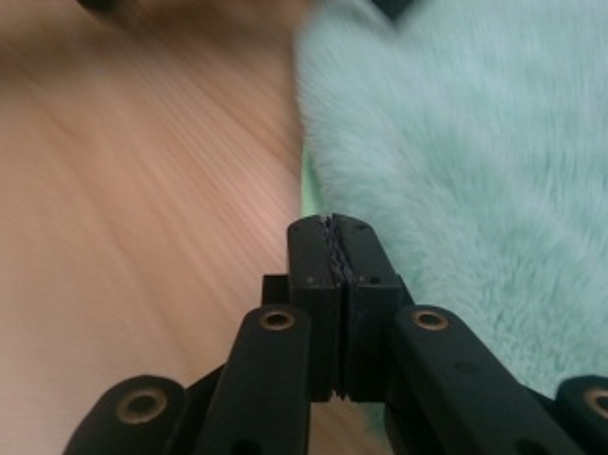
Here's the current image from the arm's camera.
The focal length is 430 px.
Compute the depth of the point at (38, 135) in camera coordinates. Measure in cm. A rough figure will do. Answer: 21 cm, roughly.
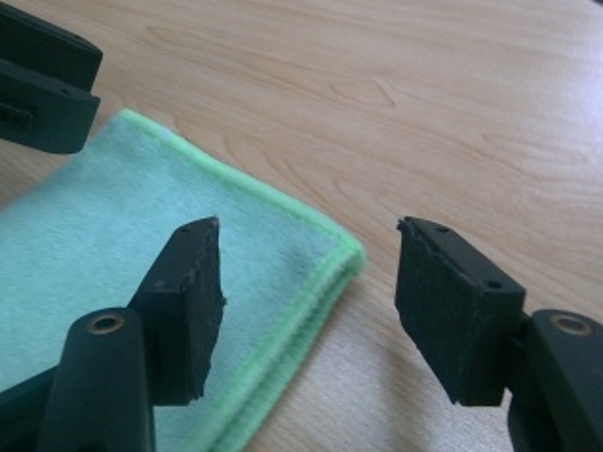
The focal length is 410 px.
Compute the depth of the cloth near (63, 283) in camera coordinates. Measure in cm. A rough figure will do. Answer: 14 cm, roughly.
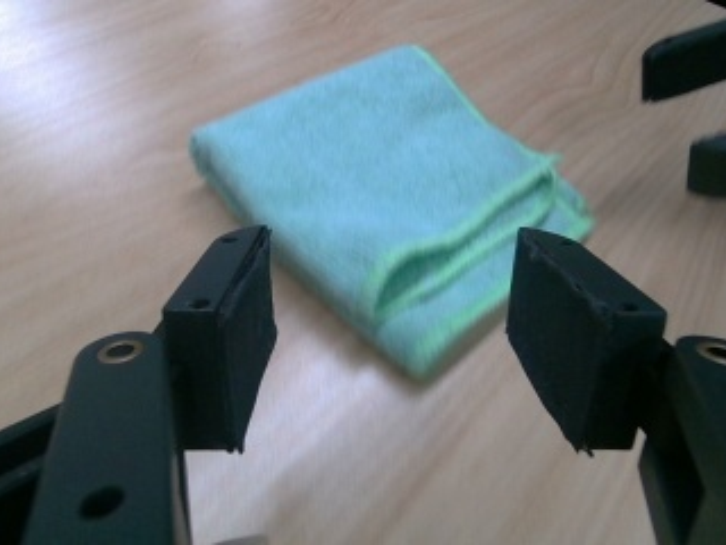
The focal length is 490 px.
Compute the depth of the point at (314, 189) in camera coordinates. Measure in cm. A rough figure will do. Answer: 19 cm, roughly.
